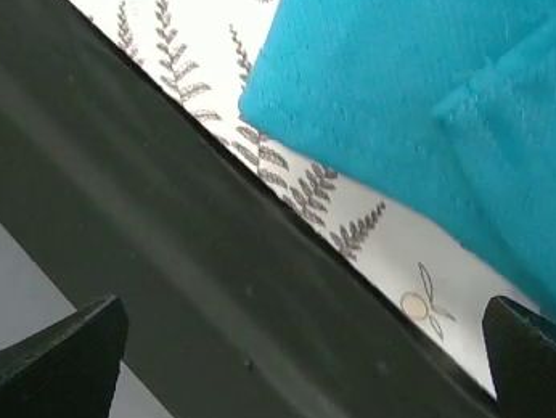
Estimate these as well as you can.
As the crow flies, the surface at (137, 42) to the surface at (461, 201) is 0.124 meters.
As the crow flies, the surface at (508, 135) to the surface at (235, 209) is 0.101 meters.
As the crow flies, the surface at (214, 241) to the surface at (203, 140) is 0.035 meters.
